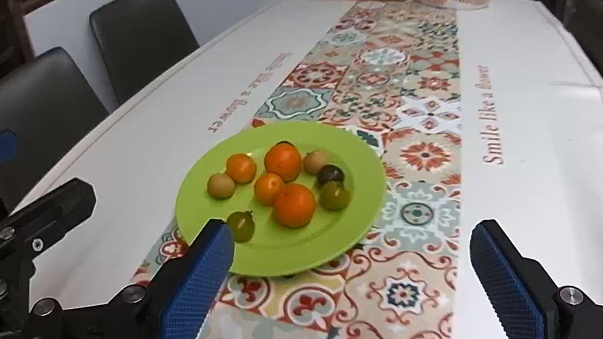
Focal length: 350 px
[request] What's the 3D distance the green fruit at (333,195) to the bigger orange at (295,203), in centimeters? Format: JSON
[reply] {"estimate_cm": 4}
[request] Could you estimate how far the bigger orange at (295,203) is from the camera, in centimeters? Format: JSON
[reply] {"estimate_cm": 31}
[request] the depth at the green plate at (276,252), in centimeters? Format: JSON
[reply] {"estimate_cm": 29}
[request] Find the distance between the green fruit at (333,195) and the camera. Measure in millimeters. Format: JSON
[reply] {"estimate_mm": 324}
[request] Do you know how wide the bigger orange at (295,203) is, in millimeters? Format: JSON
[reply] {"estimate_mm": 37}
